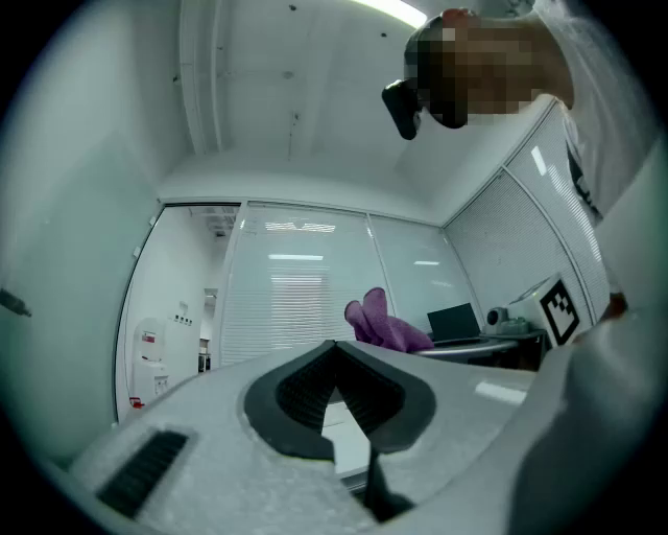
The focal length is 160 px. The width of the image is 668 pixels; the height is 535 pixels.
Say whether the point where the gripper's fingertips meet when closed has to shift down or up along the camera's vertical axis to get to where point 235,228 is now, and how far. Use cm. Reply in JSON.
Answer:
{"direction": "up", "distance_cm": 35.6}

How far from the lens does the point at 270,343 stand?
879mm

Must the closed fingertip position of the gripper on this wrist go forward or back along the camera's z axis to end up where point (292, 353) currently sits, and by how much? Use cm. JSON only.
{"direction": "back", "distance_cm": 2.6}

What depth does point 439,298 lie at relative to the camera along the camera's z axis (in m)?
1.40

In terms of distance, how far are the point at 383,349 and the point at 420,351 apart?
0.05 metres

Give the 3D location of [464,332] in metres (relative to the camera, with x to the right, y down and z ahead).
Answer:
(1.115, 0.582, 1.045)

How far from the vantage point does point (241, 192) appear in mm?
1369

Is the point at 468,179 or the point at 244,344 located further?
the point at 468,179

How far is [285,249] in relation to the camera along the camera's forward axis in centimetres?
123.2

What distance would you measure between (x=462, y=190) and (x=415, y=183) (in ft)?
3.05

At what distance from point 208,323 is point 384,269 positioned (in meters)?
3.49

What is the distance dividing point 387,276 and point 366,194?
1.14 meters

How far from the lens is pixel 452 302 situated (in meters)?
1.42

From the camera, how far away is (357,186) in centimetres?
193.2

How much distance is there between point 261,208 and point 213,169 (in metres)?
0.96

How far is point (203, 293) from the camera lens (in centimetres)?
246.6

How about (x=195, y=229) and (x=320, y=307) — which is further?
(x=195, y=229)

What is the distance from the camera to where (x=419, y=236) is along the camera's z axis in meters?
1.79

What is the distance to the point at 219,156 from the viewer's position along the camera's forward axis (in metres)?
1.59

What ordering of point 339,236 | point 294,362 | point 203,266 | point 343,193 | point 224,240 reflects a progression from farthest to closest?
point 224,240
point 203,266
point 343,193
point 339,236
point 294,362

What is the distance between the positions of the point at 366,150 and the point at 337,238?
1.79 meters

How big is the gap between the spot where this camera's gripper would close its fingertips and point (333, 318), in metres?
1.00

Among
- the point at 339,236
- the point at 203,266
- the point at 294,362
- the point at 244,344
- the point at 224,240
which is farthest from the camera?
the point at 224,240

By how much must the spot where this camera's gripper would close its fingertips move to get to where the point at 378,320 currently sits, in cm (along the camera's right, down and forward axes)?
(2.9, -0.7, 1.4)

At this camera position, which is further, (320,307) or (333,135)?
(333,135)

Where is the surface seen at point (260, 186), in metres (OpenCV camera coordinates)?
(-0.774, -0.825, 1.480)

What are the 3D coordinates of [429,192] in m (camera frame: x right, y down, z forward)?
(1.525, -1.142, 2.154)
